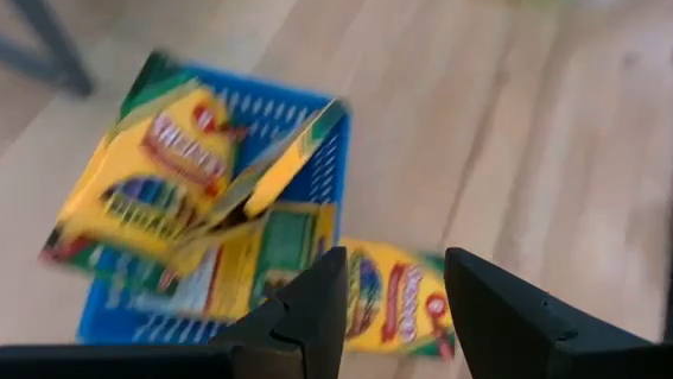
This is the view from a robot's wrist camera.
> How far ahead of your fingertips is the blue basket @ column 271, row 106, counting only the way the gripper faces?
0.143 m.
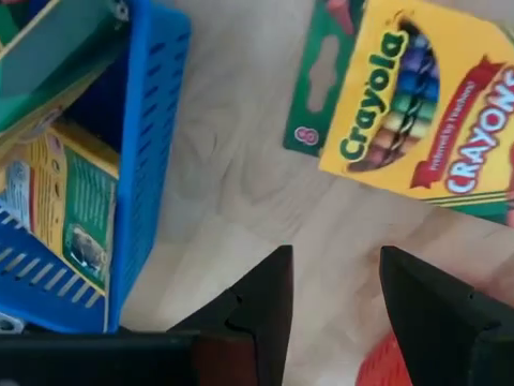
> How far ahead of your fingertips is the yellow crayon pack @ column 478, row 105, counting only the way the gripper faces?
0.032 m.
